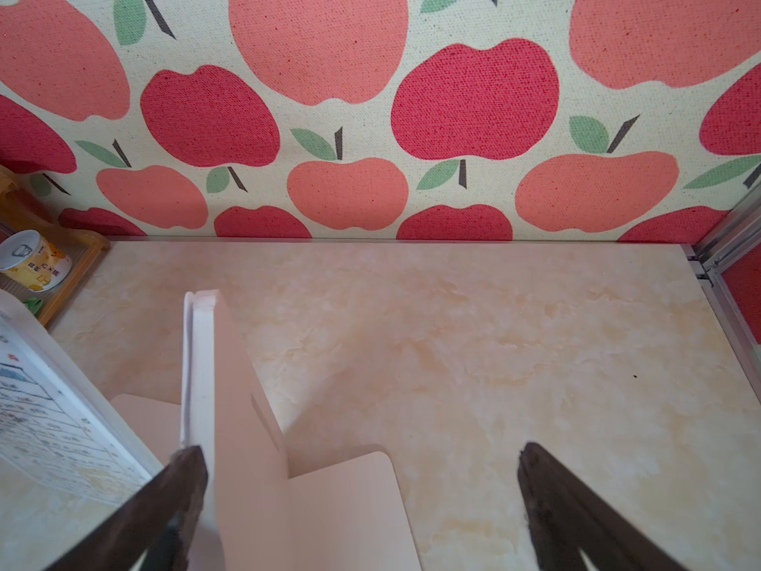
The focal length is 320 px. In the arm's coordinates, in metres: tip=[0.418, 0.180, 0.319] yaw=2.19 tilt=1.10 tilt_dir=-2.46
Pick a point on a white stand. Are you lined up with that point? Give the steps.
White stand: at (351, 524)
Going straight down, the gripper lands at: (395, 515)
Error right in the picture ≈ -0.046 m
Error up in the picture ≈ -0.008 m
Picture right, in the arm's axes = (cos(yaw), sin(yaw)) = (cos(2.19), sin(2.19)) = (-0.580, 0.814)
Picture up, in the arm's axes = (-sin(yaw), cos(yaw)) = (-0.814, -0.580)
Move = error right * picture right + error up * picture up = -0.046 * (-0.580, 0.814) + (-0.008) * (-0.814, -0.580) = (0.033, -0.033) m
New position = tip + move = (0.418, 0.180) + (0.033, -0.033) = (0.451, 0.147) m
Length of the move = sqrt(0.033^2 + (-0.033)^2) = 0.047 m
Lined up (within 0.02 m)? 0.047 >= 0.02, so no
